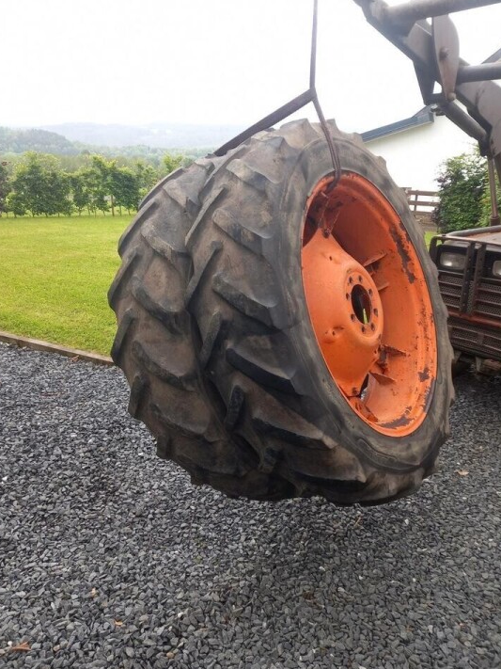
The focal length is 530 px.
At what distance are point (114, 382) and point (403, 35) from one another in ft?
10.7

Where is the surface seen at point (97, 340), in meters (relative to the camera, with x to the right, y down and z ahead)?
(-1.60, 0.06, 5.48)

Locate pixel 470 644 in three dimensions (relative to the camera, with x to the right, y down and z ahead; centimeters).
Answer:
(77, 109, 187)

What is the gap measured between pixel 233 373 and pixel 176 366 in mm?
206

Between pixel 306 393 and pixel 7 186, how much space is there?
26427 millimetres

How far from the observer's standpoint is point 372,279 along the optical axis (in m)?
2.49

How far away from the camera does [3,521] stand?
8.30 feet

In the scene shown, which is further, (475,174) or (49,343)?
(475,174)

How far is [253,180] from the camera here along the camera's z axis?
1.60 metres

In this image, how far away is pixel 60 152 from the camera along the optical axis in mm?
73935

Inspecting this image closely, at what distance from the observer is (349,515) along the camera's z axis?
258 centimetres

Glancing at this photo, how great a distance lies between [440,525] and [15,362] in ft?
13.0

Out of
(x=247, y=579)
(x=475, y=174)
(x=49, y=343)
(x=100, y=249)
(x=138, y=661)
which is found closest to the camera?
(x=138, y=661)

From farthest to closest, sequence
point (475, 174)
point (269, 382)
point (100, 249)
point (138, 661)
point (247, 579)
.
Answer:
1. point (475, 174)
2. point (100, 249)
3. point (247, 579)
4. point (138, 661)
5. point (269, 382)

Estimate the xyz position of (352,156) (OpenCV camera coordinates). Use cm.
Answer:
(40, -69, 206)

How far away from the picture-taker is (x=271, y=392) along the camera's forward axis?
59.9 inches

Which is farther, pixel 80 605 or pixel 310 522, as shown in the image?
pixel 310 522

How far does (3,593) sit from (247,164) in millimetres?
1883

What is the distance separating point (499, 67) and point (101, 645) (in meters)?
3.22

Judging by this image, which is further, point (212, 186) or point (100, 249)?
point (100, 249)

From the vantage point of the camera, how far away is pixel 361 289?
219cm

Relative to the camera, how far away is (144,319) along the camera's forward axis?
1695 mm

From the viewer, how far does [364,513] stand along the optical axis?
2.60 metres
